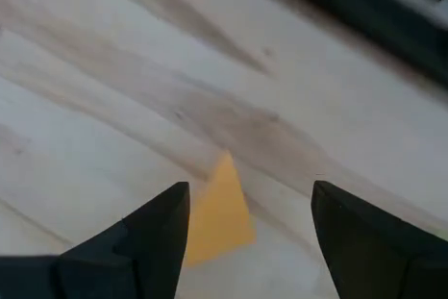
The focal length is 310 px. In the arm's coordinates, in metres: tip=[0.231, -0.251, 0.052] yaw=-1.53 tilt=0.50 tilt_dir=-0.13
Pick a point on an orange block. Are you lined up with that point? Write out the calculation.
Orange block: pixel (218, 219)
Going straight down, the gripper lands at: (233, 191)
Error right in the image: about -0.008 m
Error up in the image: about -0.014 m
Image right, in the arm's axes = (cos(yaw), sin(yaw)) = (cos(-1.53), sin(-1.53)) = (0.041, -0.999)
Image up, in the arm's axes = (-sin(yaw), cos(yaw)) = (0.999, 0.041)
Move = error right * image right + error up * image up = -0.008 * (0.041, -0.999) + (-0.014) * (0.999, 0.041) = (-0.014, 0.007) m
New position = tip + move = (0.231, -0.251) + (-0.014, 0.007) = (0.217, -0.244) m
Length of the move = sqrt((-0.014)^2 + 0.007^2) = 0.016 m
Lined up (within 0.02 m)? 0.016 < 0.02, so yes
